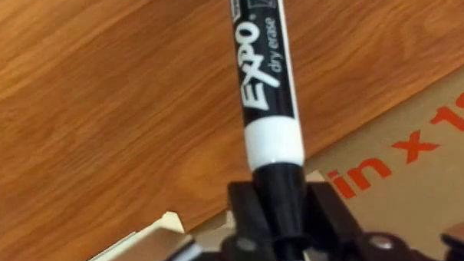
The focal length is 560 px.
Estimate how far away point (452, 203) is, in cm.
30.3
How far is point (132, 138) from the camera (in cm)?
35.8
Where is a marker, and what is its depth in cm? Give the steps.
Pixel: (273, 134)
Edges: (240, 96), (294, 88)
Size in pixels = sqrt((294 - 240)**2 + (96 - 88)**2) = 55 px
Physical size ~ 1.7 cm
Distance from the camera = focal length * physical size / size in pixels = 560 * 1.7 / 55 = 17.3 cm
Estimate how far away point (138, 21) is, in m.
0.326
